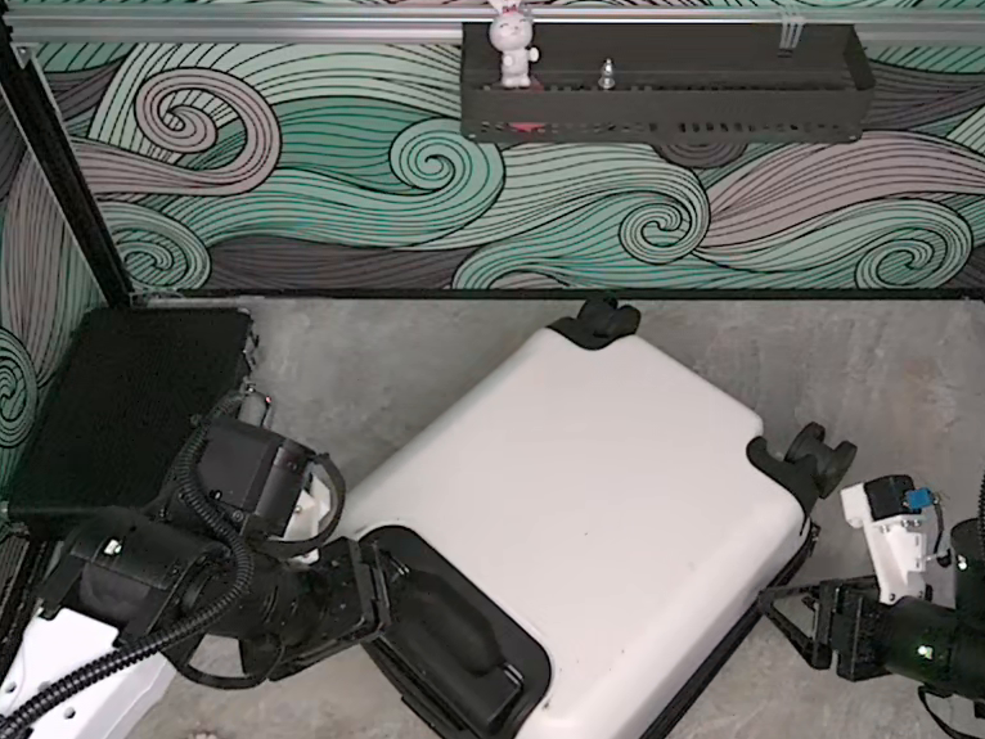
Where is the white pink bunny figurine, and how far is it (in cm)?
(511, 26), 90.1 cm
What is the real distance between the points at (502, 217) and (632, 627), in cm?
62.3
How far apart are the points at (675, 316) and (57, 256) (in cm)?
76.8
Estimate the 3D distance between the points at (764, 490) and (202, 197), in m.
0.782
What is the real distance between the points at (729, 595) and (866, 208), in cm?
63.6
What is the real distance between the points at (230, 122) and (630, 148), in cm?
47.8
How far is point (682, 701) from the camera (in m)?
0.780
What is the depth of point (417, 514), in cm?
79.3
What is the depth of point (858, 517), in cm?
70.4
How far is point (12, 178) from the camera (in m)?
1.030
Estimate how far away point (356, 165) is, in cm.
113.1
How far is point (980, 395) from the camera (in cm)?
113.5
